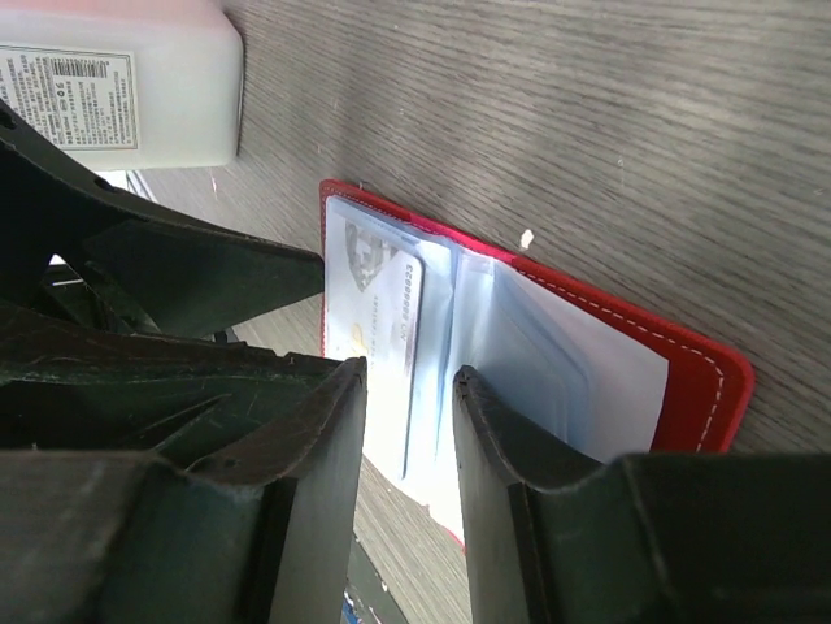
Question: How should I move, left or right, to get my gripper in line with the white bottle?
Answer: left

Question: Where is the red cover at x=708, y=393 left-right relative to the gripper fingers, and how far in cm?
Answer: right by 5.7

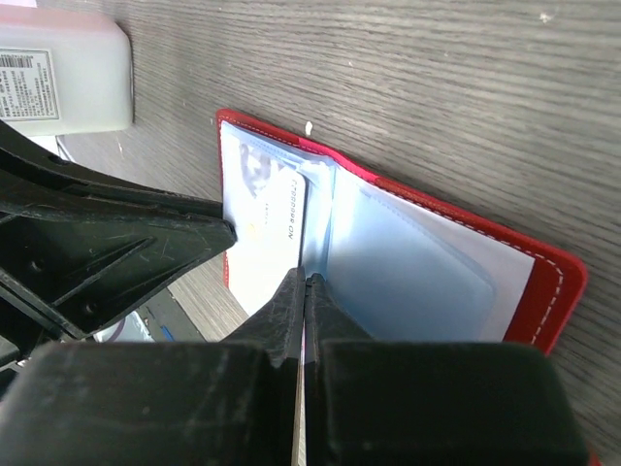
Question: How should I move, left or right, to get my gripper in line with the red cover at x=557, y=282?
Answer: right

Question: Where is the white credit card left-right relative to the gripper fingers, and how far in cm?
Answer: left by 1.7

